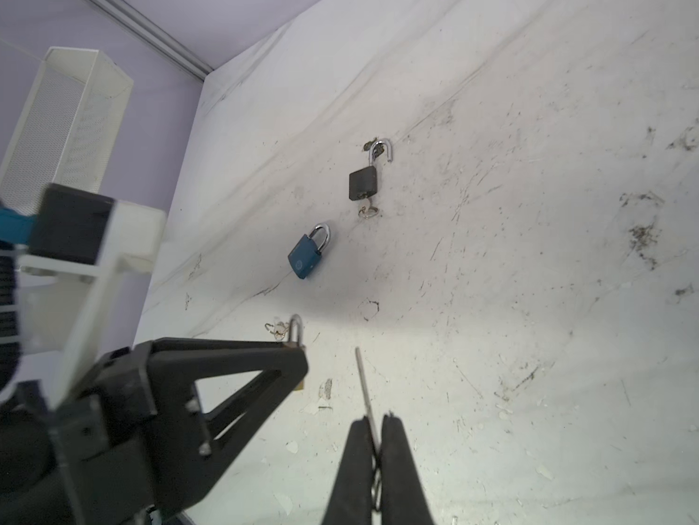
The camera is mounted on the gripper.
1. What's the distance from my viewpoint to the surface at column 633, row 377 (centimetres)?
17.7
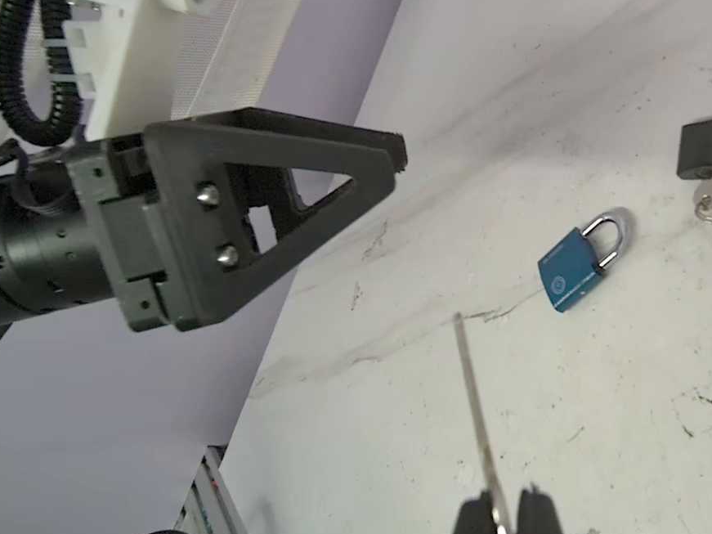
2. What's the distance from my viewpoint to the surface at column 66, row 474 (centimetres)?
72.5
